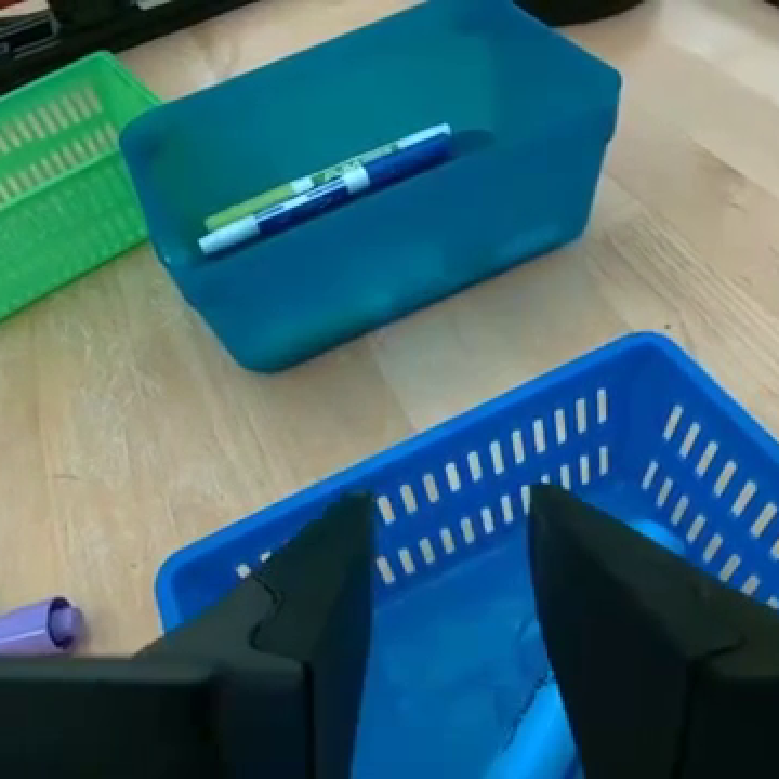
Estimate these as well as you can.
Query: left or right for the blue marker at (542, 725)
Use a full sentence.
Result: To reach the blue marker at (542, 725), the hand has to go right.
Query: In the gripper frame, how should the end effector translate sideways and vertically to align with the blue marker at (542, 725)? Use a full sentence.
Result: The in-plane displacement from the gripper axis to the blue marker at (542, 725) amounts to 32 mm right and 89 mm down.
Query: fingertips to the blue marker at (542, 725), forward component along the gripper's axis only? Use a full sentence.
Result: In the pointing direction, the distance still to close between the jaws and the blue marker at (542, 725) is 44 mm.
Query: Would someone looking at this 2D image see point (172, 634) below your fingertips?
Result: Yes.
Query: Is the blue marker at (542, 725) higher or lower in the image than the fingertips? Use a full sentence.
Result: The blue marker at (542, 725) is lower in the image.
